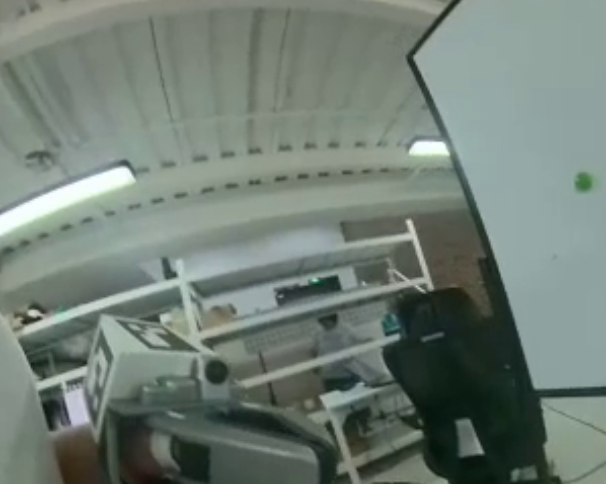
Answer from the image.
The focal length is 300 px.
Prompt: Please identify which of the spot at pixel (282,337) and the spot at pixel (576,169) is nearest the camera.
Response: spot at pixel (576,169)

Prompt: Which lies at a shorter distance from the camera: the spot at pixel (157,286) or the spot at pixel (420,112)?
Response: spot at pixel (157,286)

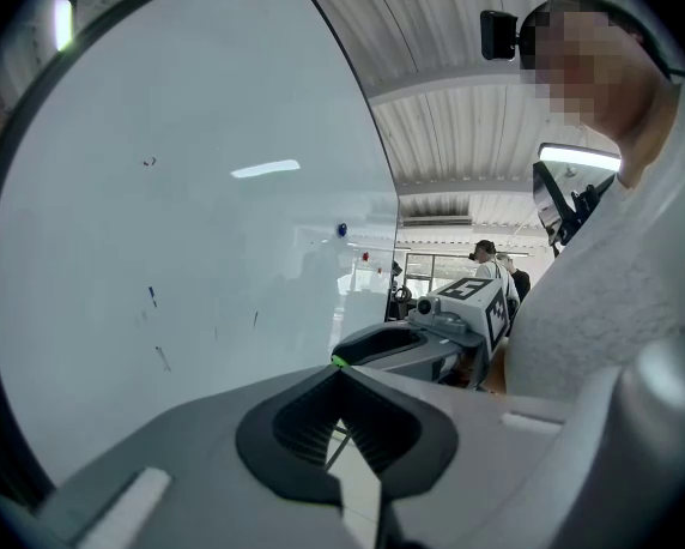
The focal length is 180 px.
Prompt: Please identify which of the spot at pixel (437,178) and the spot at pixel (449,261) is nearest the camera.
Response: spot at pixel (437,178)

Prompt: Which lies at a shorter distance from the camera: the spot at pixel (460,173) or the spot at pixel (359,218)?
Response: spot at pixel (359,218)

